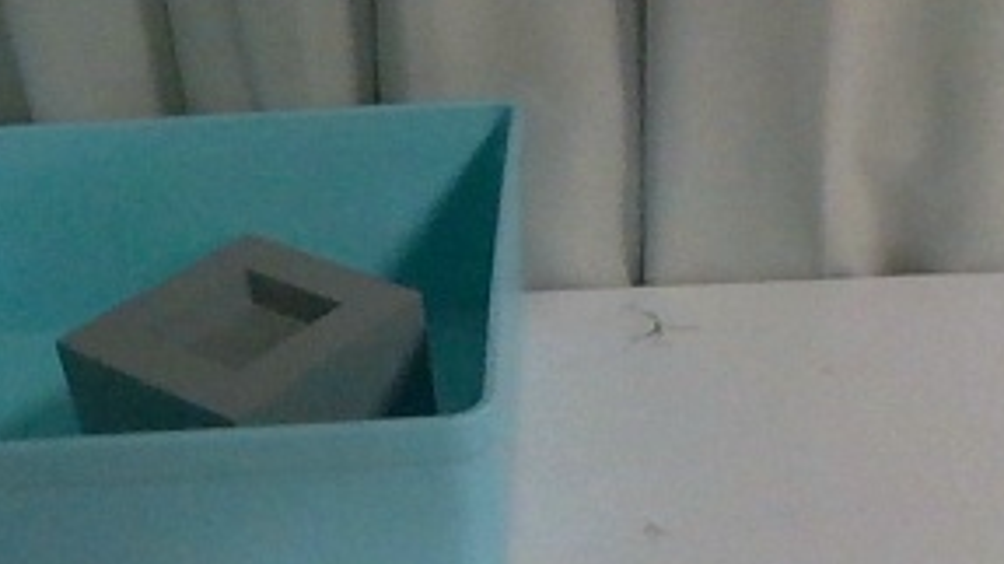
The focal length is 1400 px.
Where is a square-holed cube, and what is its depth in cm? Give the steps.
Position in the image: (260, 338)
Endpoints: (60, 341), (420, 324)
Size in pixels = √((420 − 60)² + (341 − 324)²) = 360 px
Physical size ≈ 12.1 cm
Depth = focal length × physical size ÷ size in pixels = 1400 × 12.1 ÷ 360 = 47.1 cm
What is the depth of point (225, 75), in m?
0.587
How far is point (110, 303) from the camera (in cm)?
61.9
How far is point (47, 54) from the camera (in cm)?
57.2
